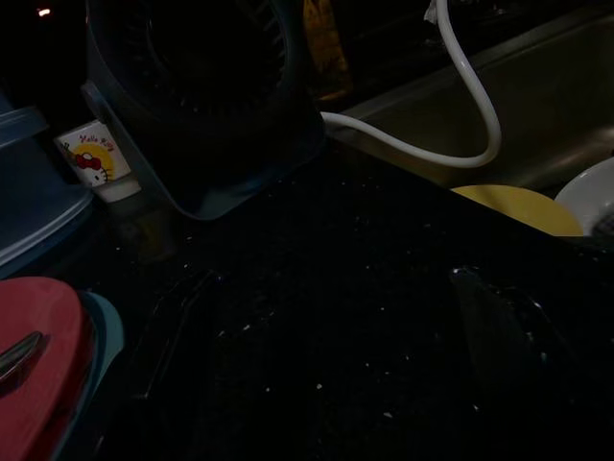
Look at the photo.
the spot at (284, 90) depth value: 28.8 cm.
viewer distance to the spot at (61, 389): 13.9 cm.
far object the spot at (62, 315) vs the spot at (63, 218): The spot at (63, 218).
